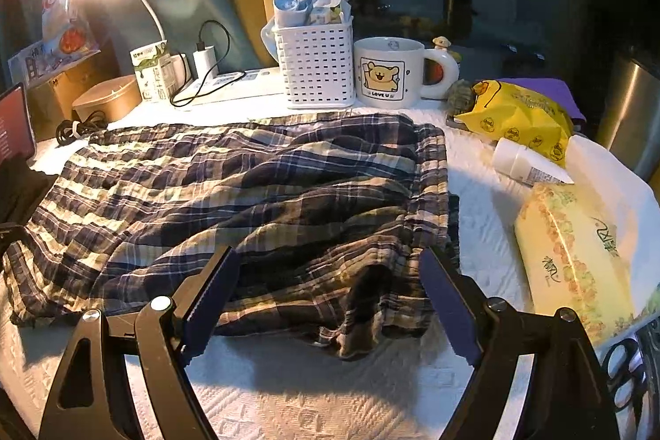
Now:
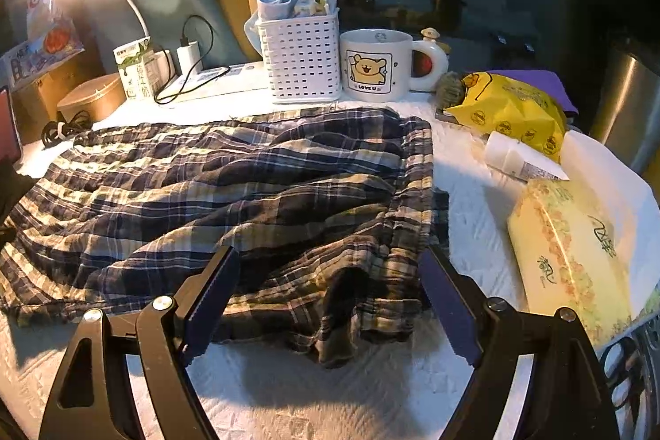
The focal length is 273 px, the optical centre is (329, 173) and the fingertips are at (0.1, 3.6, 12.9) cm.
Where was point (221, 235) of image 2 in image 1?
[245, 236]
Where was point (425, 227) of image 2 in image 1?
[443, 230]
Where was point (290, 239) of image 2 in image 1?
[312, 238]
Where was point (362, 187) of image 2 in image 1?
[381, 189]
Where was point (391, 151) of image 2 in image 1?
[407, 155]
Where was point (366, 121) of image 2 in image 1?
[382, 127]
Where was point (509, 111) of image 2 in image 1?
[517, 118]
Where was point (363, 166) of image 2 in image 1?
[380, 170]
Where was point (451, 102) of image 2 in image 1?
[462, 110]
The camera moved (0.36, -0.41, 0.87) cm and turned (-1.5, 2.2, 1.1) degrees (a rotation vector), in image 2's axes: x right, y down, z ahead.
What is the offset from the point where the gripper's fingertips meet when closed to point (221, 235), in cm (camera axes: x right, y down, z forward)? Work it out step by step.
Match in image 1: (245, 236)
Lens distortion: too large to triangulate
Depth ~ 13.7 cm
Right of the camera ~ -5.8 cm
Down from the camera ~ 3.3 cm
From the fingertips = (right, down, depth) - fingertips = (-5.8, 3.3, 13.7) - (0.1, 3.6, 12.9) = (-5.9, -0.3, 0.8) cm
Between the fingers? no
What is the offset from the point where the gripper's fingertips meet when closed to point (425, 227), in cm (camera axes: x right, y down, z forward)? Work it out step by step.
Match in image 1: (443, 230)
Lens distortion: too large to triangulate
Depth ~ 13.5 cm
Right of the camera ~ 5.1 cm
Down from the camera ~ 2.8 cm
From the fingertips = (right, down, depth) - fingertips = (5.1, 2.8, 13.5) - (0.1, 3.6, 12.9) = (5.0, -0.8, 0.6) cm
Between the fingers? maybe
